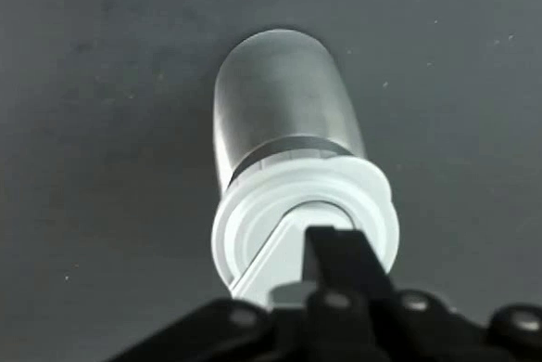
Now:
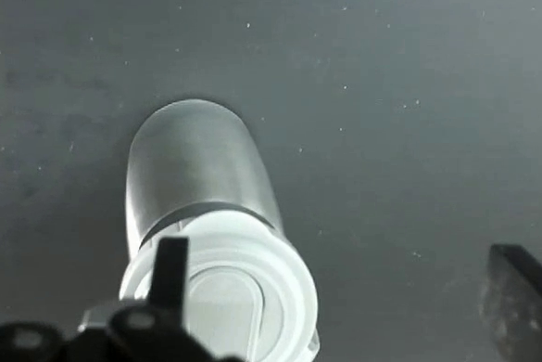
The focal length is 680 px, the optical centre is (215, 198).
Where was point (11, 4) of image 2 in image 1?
out of view
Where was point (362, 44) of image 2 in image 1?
out of view
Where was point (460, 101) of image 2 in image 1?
out of view
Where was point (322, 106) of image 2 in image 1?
[410, 40]
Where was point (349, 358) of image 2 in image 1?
[420, 289]
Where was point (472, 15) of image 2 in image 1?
out of view
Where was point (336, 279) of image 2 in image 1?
[412, 213]
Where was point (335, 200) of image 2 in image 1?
[417, 136]
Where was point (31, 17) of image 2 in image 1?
out of view
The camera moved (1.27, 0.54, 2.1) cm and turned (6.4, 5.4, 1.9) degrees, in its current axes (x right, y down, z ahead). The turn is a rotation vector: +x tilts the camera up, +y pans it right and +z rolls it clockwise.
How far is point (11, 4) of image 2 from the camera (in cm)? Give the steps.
Same point in image 1: out of view, so can't triangulate
Depth: about 46.6 cm
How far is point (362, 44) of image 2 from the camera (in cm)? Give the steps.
Same point in image 1: out of view, so can't triangulate
Depth: about 49.6 cm
